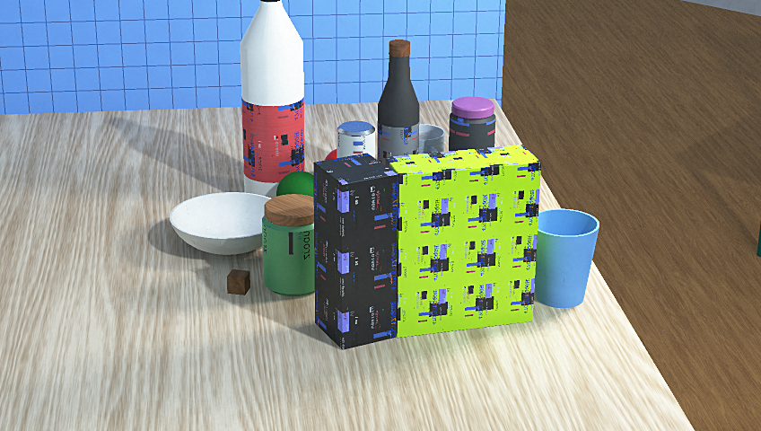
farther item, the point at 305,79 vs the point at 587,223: point at 305,79
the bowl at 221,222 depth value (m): 2.04
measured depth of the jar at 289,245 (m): 1.82
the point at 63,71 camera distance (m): 2.45
